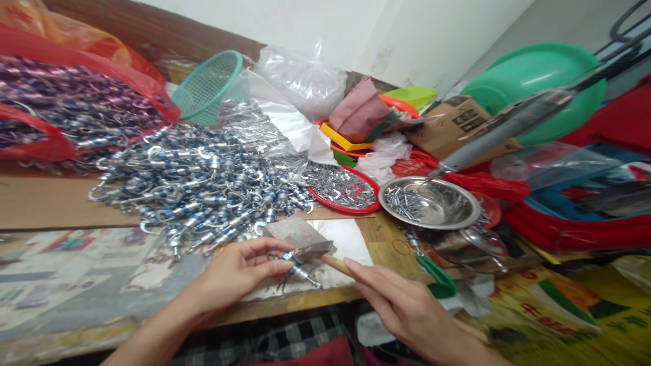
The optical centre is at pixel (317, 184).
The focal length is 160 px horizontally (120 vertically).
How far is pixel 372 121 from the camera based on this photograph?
0.42m

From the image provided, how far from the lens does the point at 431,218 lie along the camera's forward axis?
16.95 inches

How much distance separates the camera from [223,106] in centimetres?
35.7

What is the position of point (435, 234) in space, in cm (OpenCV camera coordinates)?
(29.3, 16.4, 40.0)

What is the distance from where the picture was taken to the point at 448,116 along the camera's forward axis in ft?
1.42

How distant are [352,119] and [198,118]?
0.41m

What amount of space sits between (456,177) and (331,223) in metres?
0.43

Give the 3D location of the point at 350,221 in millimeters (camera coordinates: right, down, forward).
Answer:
(78, 116, 377)

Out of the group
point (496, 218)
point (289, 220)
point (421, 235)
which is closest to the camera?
point (289, 220)

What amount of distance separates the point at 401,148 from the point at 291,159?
1.111 feet

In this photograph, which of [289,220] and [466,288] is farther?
[466,288]

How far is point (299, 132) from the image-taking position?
41.5 centimetres

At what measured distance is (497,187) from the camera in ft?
1.46

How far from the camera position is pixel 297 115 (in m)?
0.45

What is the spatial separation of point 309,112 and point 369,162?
28.6cm

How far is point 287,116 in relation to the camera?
0.42m

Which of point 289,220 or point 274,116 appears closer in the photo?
point 289,220

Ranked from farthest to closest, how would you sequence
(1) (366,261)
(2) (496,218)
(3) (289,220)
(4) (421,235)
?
(2) (496,218)
(4) (421,235)
(1) (366,261)
(3) (289,220)

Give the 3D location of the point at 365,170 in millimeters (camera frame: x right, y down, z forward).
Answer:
(159, -63, 531)

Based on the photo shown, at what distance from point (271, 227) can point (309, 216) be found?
11.1 centimetres

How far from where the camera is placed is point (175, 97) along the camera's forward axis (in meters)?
0.51

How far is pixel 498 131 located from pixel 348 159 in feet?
1.17

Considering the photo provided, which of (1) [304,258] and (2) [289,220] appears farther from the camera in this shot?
(2) [289,220]
